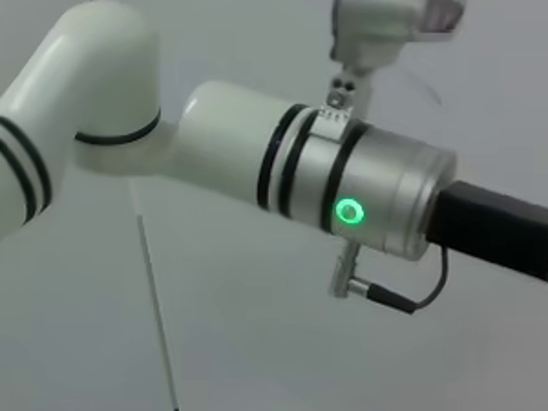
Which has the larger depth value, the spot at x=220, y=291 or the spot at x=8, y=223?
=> the spot at x=220, y=291
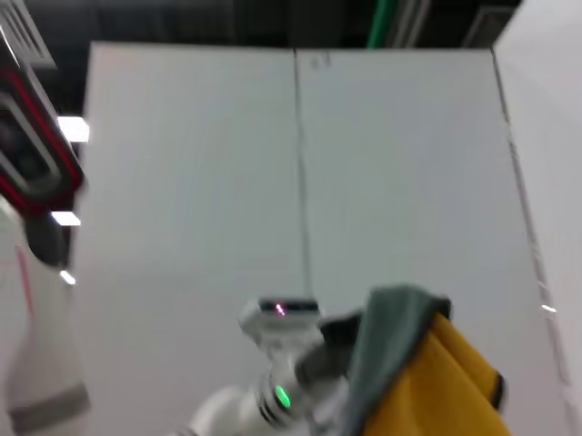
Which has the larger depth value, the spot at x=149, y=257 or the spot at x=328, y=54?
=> the spot at x=328, y=54
